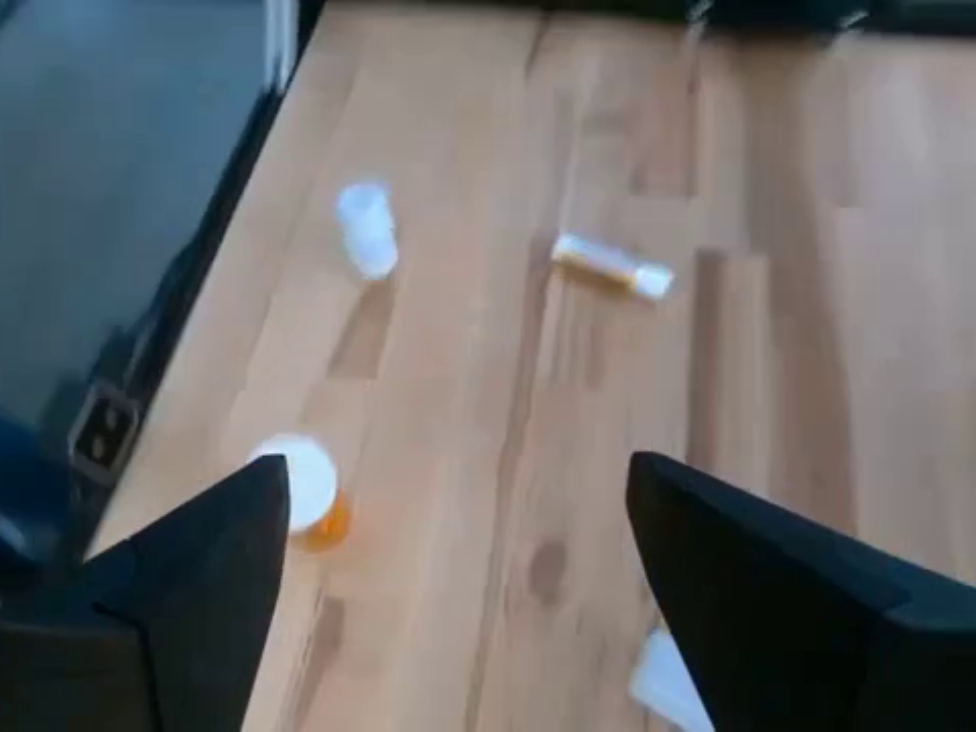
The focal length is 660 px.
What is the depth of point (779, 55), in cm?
49.0
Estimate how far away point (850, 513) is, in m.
0.34
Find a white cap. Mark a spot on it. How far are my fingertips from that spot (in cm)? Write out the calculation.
Where the fingertips would meet: at (469, 479), depth ≈ 10.9 cm
White cap: at (314, 474), depth ≈ 30.9 cm
Ahead = object depth - fingertip depth = 30.9 - 10.9 = 20.0 cm
Right of the fingertips ≈ -5.3 cm
Down from the fingertips ≈ 3.2 cm
Distance = sqrt(ahead^2 + right^2 + down^2) = sqrt(20.0^2 + (-5.3)^2 + 3.2^2) = 20.9 cm
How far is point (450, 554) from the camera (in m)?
0.35
